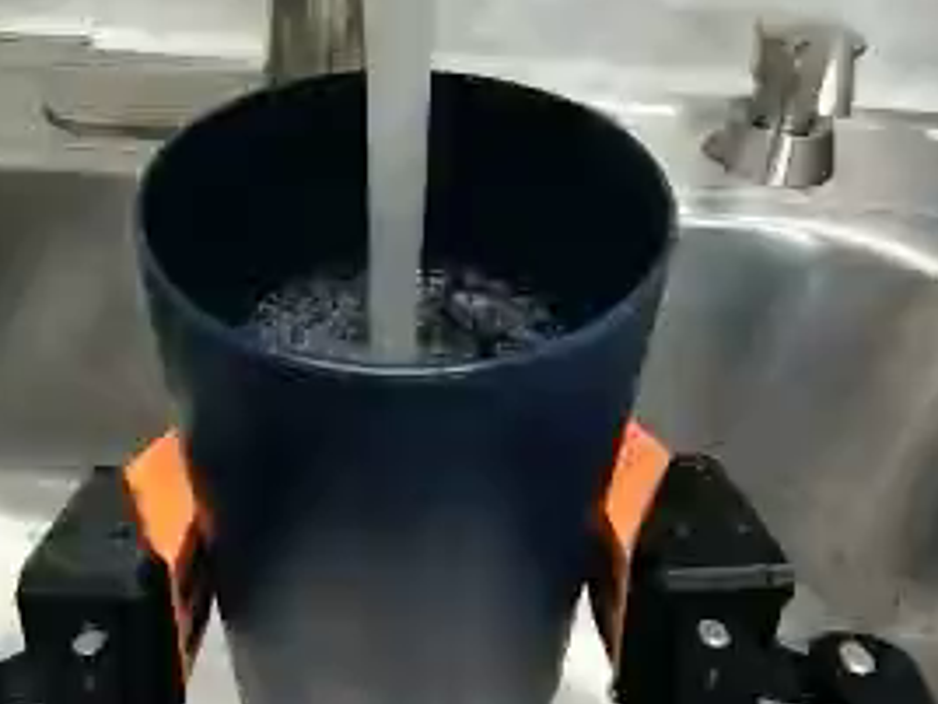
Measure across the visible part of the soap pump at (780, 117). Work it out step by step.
Actual size ≈ 6.6 cm
Endpoints: (758, 185), (812, 22)
Apparent size = √((812 − 758)² + (185 − 22)²) = 172 px
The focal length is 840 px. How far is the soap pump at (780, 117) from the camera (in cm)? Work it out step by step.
Distance = focal length × actual size / apparent size = 840 × 6.6 / 172 = 32.2 cm
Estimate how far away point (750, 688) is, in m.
0.116
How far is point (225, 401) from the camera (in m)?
0.093
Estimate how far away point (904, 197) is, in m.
0.345
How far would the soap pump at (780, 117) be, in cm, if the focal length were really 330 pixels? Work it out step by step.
Distance = focal length × actual size / apparent size = 330 × 6.6 / 172 = 12.7 cm
